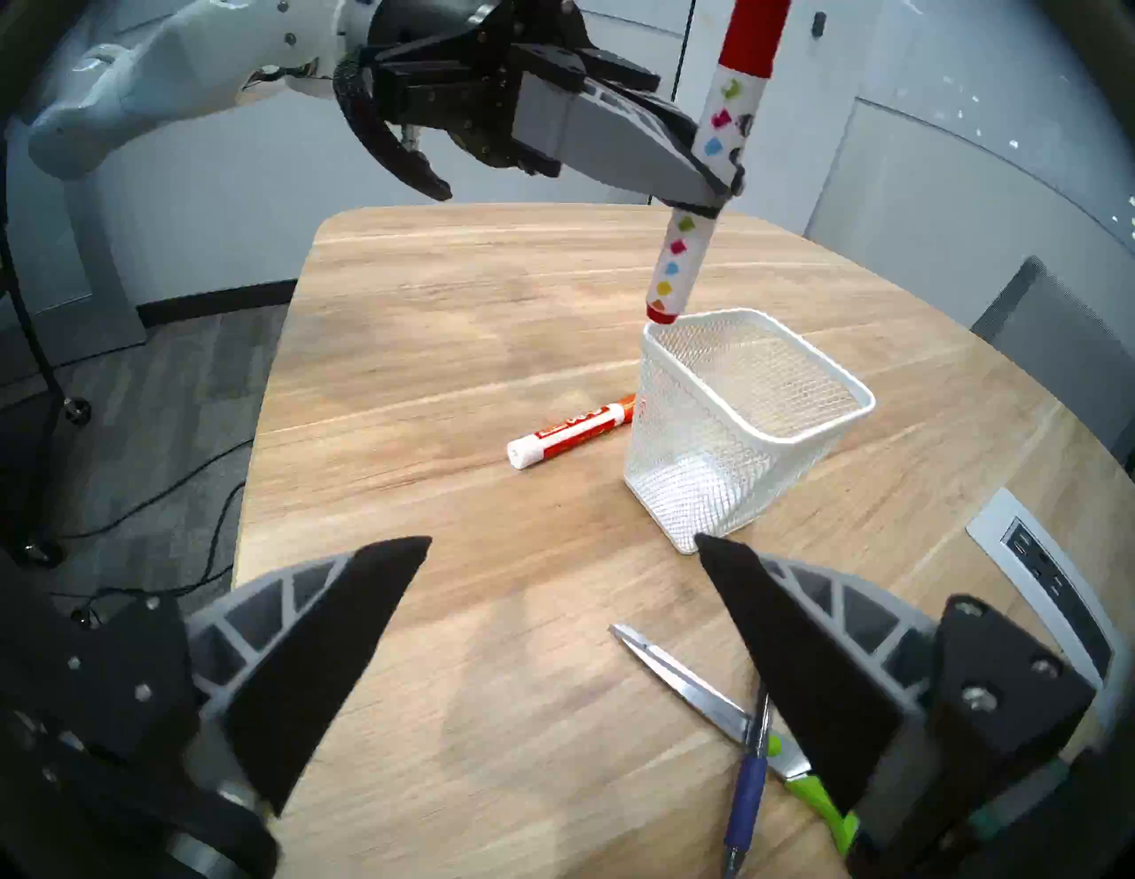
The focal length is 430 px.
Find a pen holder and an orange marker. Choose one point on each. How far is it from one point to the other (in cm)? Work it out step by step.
Pen holder: pixel (715, 410), depth: about 18.0 cm
Orange marker: pixel (538, 447), depth: about 27.8 cm
Gap across the image: about 8.3 cm
Depth gap = 27.8 - 18.0 = 9.8 cm
Distance = sqrt(gap across the image^2 + depth gap^2) = sqrt(8.3^2 + 9.8^2) = 12.8 cm
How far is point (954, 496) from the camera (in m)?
0.322
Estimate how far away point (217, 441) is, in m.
1.178
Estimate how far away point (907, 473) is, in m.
0.335
